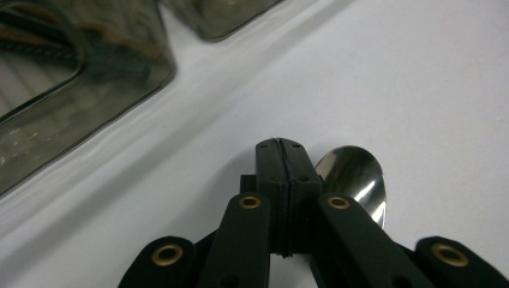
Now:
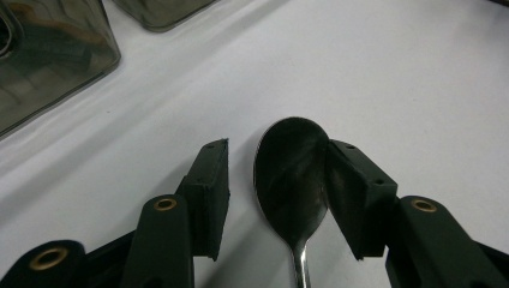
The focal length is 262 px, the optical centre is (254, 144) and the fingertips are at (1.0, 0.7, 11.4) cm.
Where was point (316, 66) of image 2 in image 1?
[381, 79]
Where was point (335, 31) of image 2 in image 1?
[405, 38]
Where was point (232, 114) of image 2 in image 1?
[287, 133]
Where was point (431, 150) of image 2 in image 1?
out of view
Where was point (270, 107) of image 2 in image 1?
[329, 126]
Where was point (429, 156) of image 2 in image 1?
out of view
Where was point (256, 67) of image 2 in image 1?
[314, 81]
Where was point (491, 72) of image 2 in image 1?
out of view
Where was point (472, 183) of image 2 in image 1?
out of view
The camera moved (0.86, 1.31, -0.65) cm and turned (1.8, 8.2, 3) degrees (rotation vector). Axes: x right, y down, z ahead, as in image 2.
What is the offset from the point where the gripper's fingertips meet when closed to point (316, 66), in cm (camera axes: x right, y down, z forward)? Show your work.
Match in image 1: (381, 79)
Lens distortion: small
Corrected for the turn = (381, 79) rotated by (-1.8, -8.2, -3) degrees = (334, 86)
Disparity in y = 86 − 66 = 20 px
Pixels from centre = 86 − 144 = -58 px
Depth = (focal length × move down − pixels from centre × move ahead) / disparity = (262 × 1.31 − (-58) × (-0.65)) / 20 = (343.22 − 37.7) / 20 = 305.52 / 20 = 15.3 cm
Right of the camera = (x − centre x) × depth / focal length = (316 − 254) × 15.3 / 262 = 3.6 cm
Down from the camera = (y − centre y) × depth / focal length = (66 − 144) × 15.3 / 262 = -4.6 cm
Offset = (right, down, depth) − fingertips = (3.6, -4.6, 15.3) − (1.0, 0.7, 11.4) = (2.6, -5.3, 3.9) cm
If I closed now, would that point be between the fingertips? no
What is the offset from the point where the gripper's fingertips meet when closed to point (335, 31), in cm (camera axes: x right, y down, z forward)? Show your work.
Match in image 1: (405, 38)
Lens distortion: small
Corrected for the turn = (405, 38) rotated by (-1.8, -8.2, -3) degrees = (352, 48)
Disparity in x = 352 − 335 = 17 px
Pixels from centre = 352 − 254 = 98 px
Depth = (focal length × move right − pixels from centre × move ahead) / disparity = (262 × 0.86 − 98 × (-0.65)) / 17 = (225.32 − (-63.7)) / 17 = 289.02 / 17 = 17.0 cm
Right of the camera = (x − centre x) × depth / focal length = (335 − 254) × 17.0 / 262 = 5.3 cm
Down from the camera = (y − centre y) × depth / focal length = (31 − 144) × 17.0 / 262 = -7.3 cm
Offset = (right, down, depth) − fingertips = (5.3, -7.3, 17.0) − (1.0, 0.7, 11.4) = (4.3, -8.0, 5.6) cm
If I closed now, would that point be between the fingertips? no
